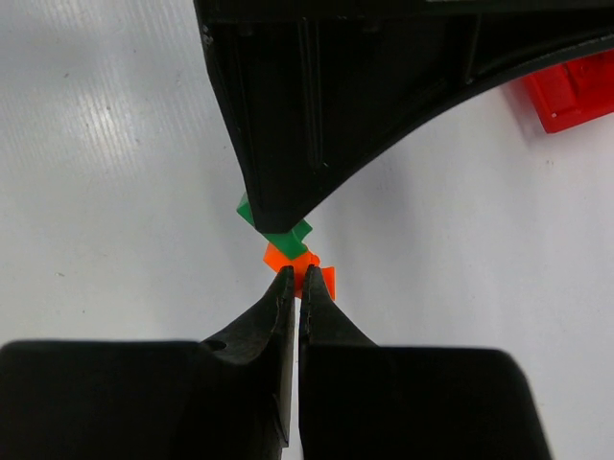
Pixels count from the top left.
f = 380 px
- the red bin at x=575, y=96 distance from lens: 30.5 cm.
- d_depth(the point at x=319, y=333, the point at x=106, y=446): 5.2 cm.
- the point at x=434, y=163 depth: 33.7 cm.
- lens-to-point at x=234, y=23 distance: 8.0 cm.
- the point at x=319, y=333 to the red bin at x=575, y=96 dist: 33.5 cm.
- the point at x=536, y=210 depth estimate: 36.8 cm.
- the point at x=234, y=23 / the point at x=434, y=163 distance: 28.6 cm.
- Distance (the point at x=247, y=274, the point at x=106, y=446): 29.5 cm.
